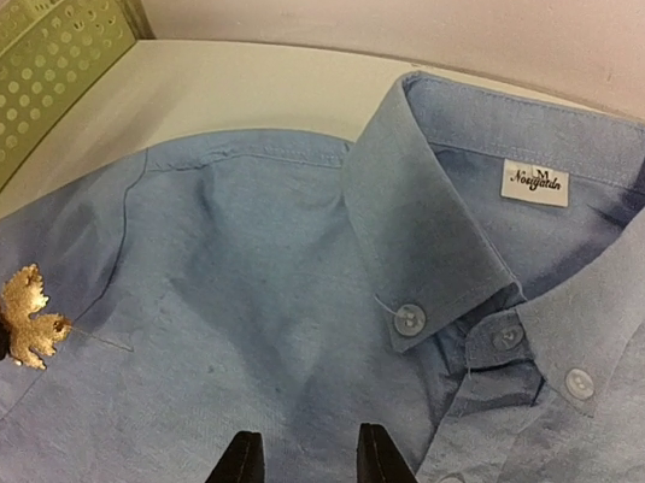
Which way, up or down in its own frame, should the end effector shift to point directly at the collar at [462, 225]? up
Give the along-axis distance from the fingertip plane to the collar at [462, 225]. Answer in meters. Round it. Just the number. 0.06
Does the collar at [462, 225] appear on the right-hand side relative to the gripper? Yes
